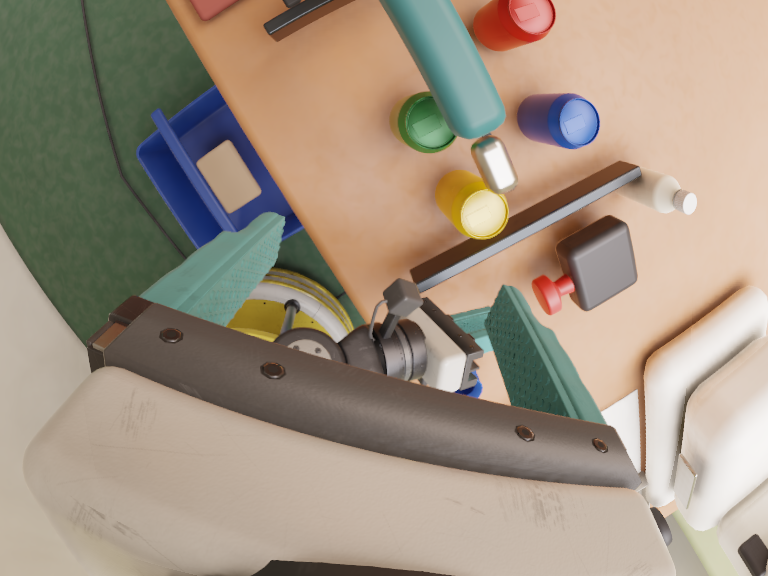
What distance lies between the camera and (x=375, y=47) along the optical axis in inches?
15.08

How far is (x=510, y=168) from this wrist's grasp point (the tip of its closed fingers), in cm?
17.6

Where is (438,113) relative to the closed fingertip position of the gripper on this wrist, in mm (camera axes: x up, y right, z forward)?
(148, 46, 140)

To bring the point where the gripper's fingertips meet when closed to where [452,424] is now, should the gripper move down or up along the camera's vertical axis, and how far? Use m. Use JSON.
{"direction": "down", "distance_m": 0.033}

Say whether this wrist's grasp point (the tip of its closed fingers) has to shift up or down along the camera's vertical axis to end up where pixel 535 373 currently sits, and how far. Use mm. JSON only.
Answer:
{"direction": "down", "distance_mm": 37}

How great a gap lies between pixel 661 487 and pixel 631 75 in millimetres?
918

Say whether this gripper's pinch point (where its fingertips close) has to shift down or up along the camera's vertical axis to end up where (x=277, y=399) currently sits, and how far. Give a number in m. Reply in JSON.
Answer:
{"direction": "down", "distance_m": 0.026}

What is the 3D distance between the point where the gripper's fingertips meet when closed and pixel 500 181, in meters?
0.168

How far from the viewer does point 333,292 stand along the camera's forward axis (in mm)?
1323

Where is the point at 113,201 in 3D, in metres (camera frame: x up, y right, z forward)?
(0.297, -0.929, 1.105)

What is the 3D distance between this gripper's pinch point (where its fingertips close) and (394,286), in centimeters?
15.0

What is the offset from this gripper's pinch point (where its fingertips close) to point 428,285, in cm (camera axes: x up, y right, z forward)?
(-0.5, 4.7, 25.3)

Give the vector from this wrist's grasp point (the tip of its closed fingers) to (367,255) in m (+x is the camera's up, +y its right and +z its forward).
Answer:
(0.033, -0.023, 0.304)

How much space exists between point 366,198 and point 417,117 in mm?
149

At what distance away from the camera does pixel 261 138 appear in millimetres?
416

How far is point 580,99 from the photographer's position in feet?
1.060

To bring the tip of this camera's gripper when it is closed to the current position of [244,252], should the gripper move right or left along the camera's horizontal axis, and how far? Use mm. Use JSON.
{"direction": "left", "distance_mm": 51}

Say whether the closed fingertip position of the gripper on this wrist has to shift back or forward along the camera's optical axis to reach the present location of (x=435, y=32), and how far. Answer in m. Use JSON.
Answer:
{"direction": "forward", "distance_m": 0.048}

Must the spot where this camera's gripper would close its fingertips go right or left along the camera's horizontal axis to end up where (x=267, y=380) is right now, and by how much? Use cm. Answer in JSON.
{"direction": "left", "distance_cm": 2.3}

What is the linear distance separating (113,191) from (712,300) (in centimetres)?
168.6
